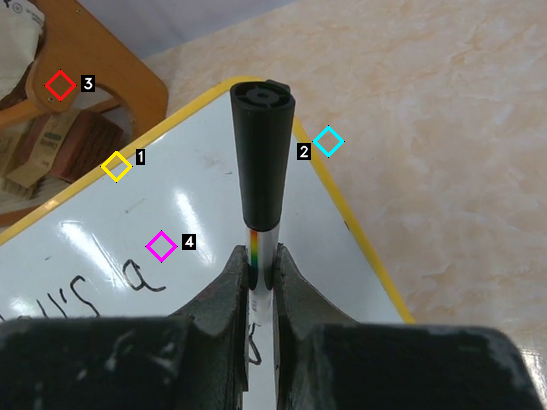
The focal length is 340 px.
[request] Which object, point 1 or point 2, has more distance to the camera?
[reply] Point 2
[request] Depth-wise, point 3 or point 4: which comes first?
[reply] Point 4
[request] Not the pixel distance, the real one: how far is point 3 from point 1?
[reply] 23.4 centimetres
